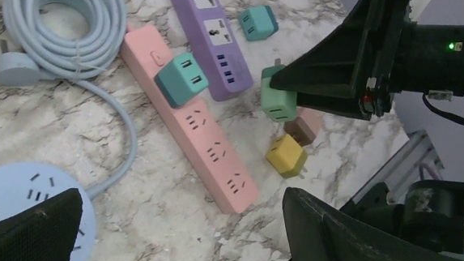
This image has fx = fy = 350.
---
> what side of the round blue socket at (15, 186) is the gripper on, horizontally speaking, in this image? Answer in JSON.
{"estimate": "right"}
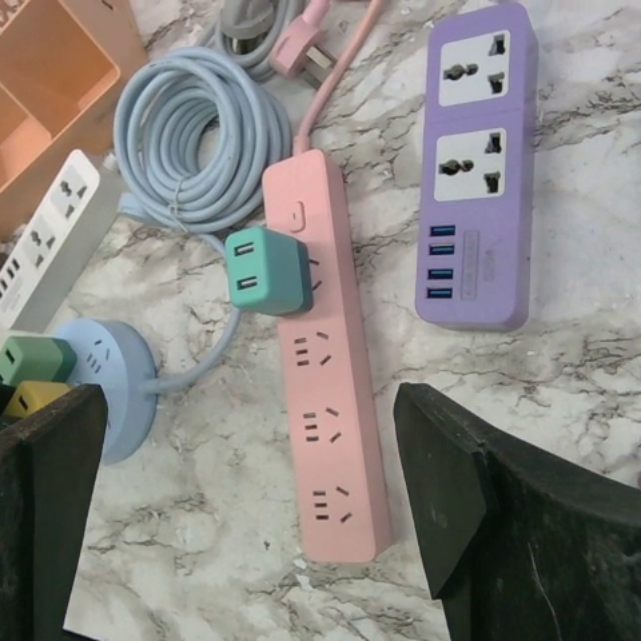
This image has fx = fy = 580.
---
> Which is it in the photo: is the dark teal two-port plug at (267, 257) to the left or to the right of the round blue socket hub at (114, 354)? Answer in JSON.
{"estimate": "right"}
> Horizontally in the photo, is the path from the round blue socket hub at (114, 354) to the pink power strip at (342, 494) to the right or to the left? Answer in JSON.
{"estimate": "right"}
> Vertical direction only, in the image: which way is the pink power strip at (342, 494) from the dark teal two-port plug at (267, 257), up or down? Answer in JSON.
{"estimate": "down"}
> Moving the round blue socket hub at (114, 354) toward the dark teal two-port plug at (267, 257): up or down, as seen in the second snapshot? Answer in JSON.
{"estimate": "up"}
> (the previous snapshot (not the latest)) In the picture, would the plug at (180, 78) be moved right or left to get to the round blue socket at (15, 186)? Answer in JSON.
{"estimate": "left"}
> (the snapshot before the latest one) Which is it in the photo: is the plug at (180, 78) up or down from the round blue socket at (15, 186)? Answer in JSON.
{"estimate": "up"}
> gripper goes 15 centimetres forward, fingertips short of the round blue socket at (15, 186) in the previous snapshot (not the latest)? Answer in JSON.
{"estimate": false}
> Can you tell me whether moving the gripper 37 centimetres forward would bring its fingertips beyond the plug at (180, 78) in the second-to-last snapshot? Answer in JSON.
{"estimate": true}
